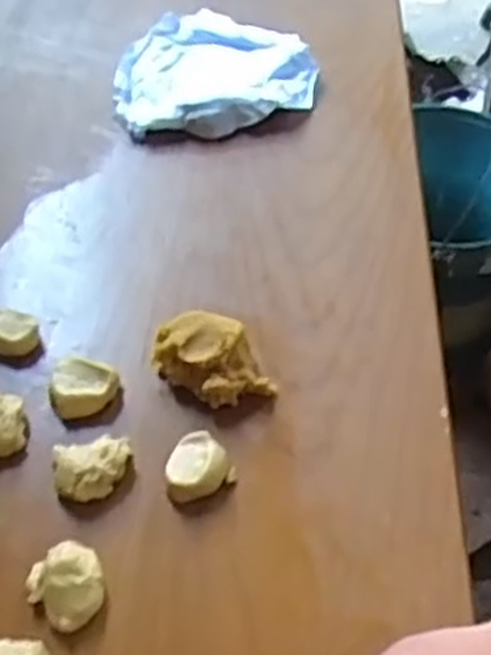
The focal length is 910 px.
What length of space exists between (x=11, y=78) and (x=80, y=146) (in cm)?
12.8

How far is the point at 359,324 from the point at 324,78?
0.946 feet

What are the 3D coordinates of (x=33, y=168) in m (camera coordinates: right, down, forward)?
(-0.187, -0.141, 0.798)

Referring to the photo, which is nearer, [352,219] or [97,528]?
[97,528]

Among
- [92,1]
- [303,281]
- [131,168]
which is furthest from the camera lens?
[92,1]

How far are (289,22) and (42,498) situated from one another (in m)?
0.524

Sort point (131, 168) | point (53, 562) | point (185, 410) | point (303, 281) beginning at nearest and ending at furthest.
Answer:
point (53, 562)
point (185, 410)
point (303, 281)
point (131, 168)

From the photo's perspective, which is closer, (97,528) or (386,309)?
(97,528)

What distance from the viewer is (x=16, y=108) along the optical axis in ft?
2.750

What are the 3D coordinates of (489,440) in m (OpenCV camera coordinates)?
(0.367, 0.169, 1.367)

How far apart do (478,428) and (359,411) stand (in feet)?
2.597

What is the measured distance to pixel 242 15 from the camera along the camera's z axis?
2.944ft

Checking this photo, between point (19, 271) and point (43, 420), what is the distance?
15.6cm

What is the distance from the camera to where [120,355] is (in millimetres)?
686

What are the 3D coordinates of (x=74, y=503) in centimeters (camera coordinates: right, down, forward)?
(-11.0, 11.3, 59.9)

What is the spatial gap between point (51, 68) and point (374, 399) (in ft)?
1.574

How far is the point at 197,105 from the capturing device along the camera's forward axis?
0.803 metres

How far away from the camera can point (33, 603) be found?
0.562 m

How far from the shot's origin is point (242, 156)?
31.63 inches

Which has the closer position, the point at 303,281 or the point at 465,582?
the point at 465,582

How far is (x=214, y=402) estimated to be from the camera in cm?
64.2

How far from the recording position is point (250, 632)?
0.546 m

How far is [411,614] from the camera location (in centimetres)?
54.5
